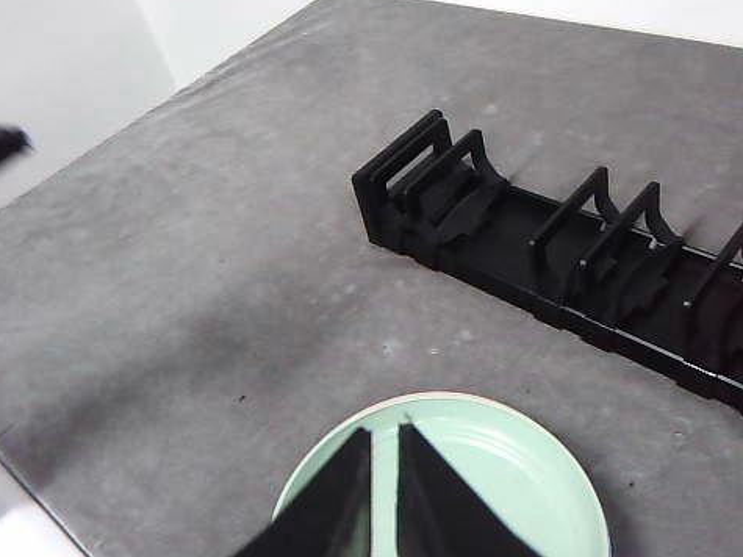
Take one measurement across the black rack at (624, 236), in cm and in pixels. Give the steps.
True size: about 12.8 cm
Edges: (578, 334), (650, 183)
Size in pixels = sqrt((650 - 578)^2 + (334 - 183)^2) = 167 px
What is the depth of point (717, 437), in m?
0.465
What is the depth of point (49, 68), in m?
1.513
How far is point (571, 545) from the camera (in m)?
0.426
